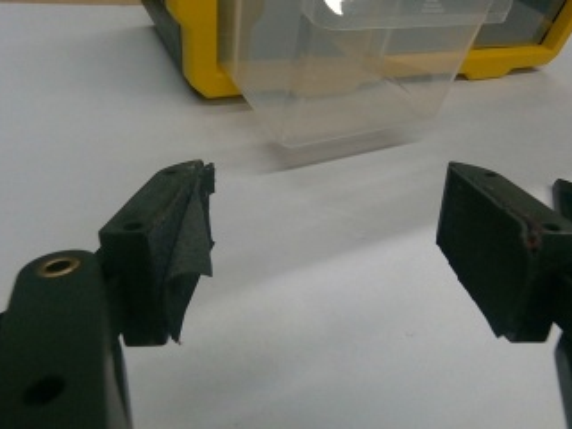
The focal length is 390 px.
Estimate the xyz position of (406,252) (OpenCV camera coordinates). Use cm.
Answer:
(6.2, 2.0, 19.5)

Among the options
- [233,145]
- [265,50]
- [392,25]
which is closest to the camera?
[392,25]

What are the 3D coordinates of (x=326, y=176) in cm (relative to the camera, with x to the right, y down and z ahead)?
(2.4, -2.3, 23.0)

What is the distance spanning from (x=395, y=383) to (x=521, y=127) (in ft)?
0.872

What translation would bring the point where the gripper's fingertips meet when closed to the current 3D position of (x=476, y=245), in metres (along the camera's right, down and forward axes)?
(0.036, 0.012, -0.016)

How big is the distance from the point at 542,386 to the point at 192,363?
0.140 meters

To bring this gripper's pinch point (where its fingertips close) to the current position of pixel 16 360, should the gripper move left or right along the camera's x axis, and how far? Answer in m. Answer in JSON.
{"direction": "left", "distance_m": 0.047}

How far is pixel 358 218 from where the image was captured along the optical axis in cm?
20.8

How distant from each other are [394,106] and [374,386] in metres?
0.152

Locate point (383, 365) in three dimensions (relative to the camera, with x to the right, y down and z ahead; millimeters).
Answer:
(38, 59, 149)

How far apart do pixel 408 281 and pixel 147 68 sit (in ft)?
0.794

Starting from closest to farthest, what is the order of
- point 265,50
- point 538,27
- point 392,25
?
point 392,25 < point 265,50 < point 538,27

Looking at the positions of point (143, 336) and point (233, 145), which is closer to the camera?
point (143, 336)

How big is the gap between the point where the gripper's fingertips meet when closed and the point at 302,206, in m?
0.102

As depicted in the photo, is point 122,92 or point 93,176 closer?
point 93,176

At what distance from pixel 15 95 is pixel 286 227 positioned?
19.1cm

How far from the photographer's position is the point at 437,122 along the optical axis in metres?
0.298

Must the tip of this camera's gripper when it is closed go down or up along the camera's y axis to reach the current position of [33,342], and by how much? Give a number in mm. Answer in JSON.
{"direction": "down", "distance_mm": 23}

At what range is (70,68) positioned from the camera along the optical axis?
0.913 ft

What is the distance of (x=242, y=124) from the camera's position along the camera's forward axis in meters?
0.258

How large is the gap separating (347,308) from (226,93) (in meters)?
0.166

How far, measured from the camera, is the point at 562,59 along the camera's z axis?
1.492 feet

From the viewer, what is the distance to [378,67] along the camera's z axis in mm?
193

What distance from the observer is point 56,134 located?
0.224 m

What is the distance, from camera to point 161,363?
0.140 m

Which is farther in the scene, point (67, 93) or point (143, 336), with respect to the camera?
point (67, 93)

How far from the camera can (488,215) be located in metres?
0.087
